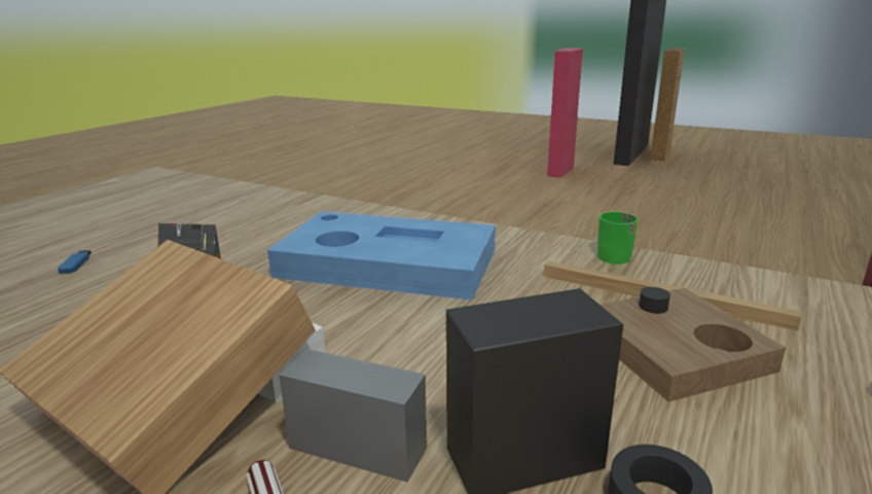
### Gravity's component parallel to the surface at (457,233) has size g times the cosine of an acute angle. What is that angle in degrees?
90 deg

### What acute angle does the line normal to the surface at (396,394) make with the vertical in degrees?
0 deg

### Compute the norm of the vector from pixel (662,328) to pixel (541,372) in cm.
19.0 cm

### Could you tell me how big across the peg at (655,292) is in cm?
2.3 cm

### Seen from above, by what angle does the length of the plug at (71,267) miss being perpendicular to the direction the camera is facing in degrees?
82 deg

